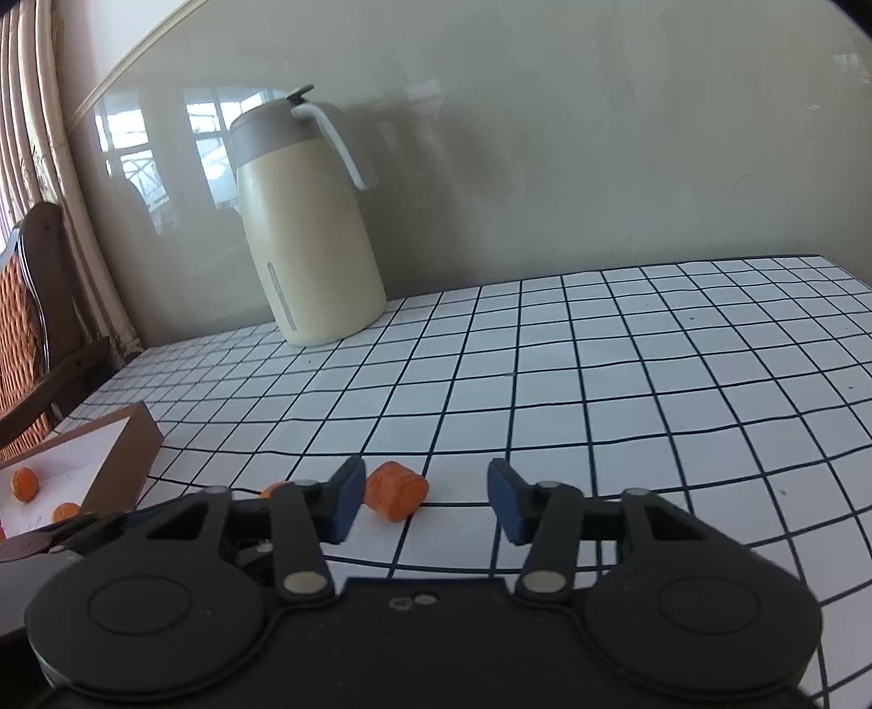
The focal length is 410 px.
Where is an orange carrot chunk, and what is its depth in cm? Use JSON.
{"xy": [398, 491], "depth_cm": 19.3}
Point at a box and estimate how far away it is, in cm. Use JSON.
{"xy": [128, 434], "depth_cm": 28.1}
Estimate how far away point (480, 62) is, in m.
0.36
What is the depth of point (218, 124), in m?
0.46
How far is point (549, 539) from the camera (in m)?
0.07
